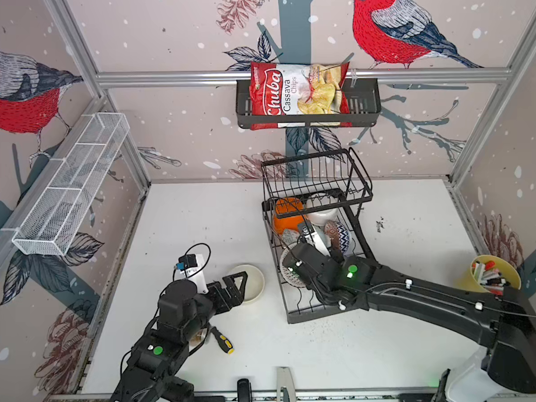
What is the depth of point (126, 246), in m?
1.111
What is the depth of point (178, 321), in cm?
58.1
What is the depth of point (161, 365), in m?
0.551
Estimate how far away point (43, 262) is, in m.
0.768
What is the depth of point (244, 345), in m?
0.853
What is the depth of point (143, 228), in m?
1.107
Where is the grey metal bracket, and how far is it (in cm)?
(284, 377), 77.8 cm
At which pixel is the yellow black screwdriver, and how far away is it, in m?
(224, 343), 0.835 m
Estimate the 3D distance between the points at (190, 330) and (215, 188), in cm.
71.4
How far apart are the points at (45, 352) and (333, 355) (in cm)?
69.3
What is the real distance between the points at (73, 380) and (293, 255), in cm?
71.1
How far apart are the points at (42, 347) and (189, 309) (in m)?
0.452
